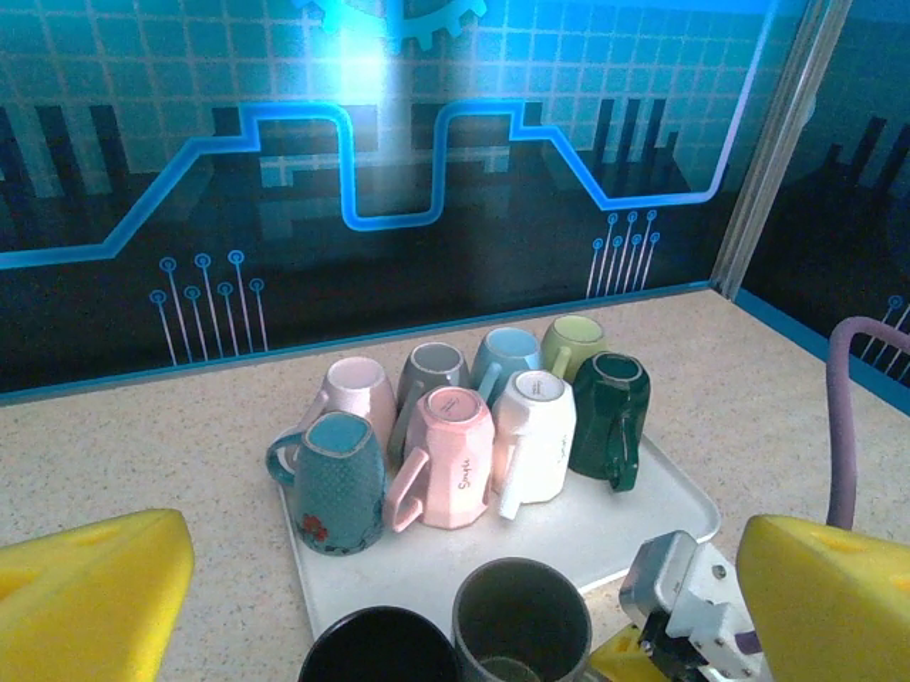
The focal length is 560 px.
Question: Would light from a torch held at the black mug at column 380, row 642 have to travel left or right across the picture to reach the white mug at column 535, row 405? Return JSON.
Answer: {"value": "right"}

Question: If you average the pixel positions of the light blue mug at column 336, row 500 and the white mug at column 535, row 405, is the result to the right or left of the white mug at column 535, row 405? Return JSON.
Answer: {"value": "left"}

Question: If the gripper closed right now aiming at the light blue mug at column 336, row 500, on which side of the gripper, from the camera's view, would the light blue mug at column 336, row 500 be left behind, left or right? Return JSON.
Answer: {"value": "left"}

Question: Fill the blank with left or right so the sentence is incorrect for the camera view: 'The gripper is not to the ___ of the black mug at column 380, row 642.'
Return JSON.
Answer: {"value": "right"}

